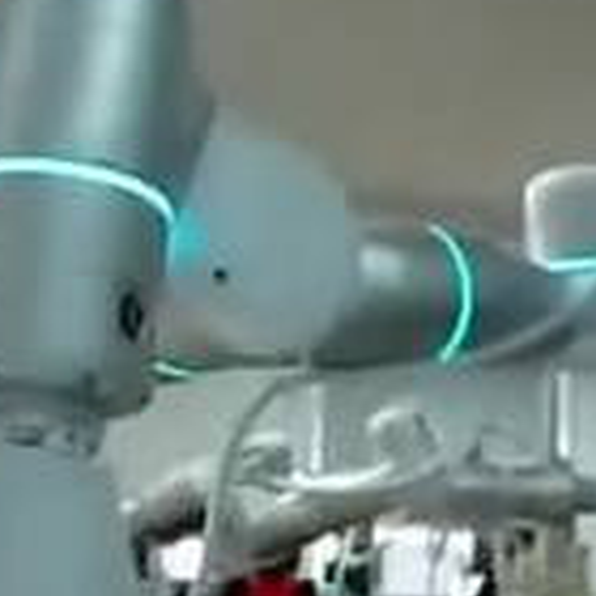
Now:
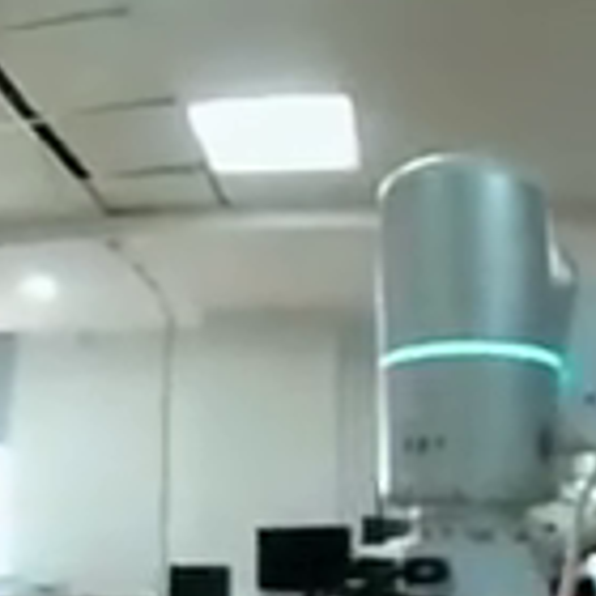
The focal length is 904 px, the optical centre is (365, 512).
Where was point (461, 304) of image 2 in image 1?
[26, 109]
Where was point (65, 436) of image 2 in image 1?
out of view
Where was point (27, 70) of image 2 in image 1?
out of view
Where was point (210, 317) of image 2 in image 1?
out of view
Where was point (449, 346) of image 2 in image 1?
out of view
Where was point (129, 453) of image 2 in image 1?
out of view
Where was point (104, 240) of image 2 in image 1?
out of view
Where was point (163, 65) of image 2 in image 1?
out of view
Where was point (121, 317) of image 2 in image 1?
out of view
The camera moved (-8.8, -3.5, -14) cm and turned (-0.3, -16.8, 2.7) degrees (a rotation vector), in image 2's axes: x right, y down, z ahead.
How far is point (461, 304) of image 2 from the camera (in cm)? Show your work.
Same point in image 1: (26, 109)
Lens distortion: too large to triangulate
Estimated depth ≈ 44.2 cm
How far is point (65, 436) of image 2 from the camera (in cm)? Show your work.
Same point in image 1: out of view, so can't triangulate
Estimated depth ≈ 486.3 cm
